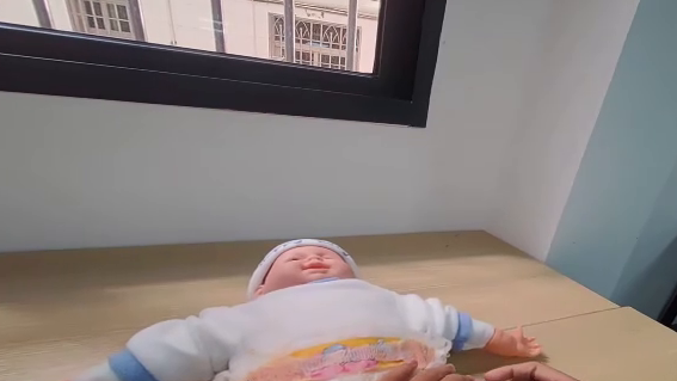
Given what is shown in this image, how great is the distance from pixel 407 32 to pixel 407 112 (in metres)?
0.160

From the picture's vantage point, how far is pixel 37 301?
590mm

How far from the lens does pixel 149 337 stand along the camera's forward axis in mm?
355

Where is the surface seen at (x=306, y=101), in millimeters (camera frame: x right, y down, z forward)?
(-43, -188, 706)

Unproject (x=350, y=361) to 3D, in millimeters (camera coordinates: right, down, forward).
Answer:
(7, 157, 259)

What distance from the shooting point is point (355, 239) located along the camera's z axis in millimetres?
785

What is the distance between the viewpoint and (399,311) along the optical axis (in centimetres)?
37.5

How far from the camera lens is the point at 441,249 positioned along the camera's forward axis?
71.2 centimetres

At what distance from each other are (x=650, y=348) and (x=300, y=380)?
0.436m

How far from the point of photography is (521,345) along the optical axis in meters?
0.372

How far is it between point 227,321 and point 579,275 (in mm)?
675

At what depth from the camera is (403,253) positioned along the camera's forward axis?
709 millimetres

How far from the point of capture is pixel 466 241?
74.0cm

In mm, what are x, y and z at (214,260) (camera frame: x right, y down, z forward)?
(-242, 196, 863)

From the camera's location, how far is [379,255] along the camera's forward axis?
705 millimetres
